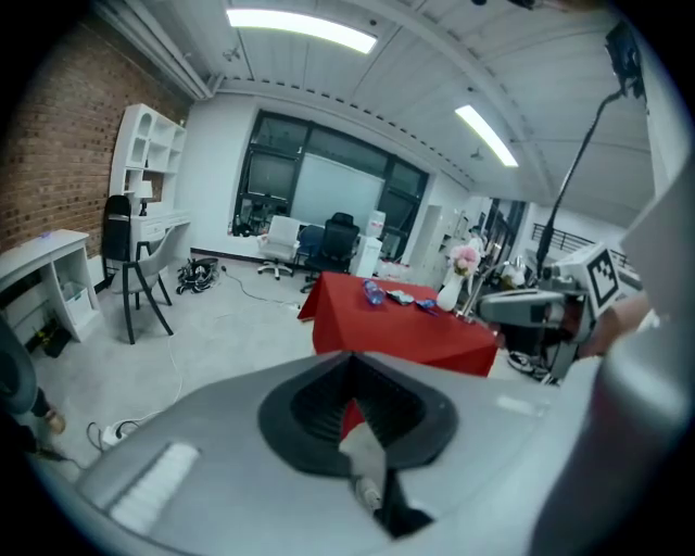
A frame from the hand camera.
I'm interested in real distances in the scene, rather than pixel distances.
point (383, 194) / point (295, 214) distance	5.8 ft
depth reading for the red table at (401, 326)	1.8 ft
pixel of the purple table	Can't see any purple table
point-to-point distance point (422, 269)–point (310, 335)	8.7 ft
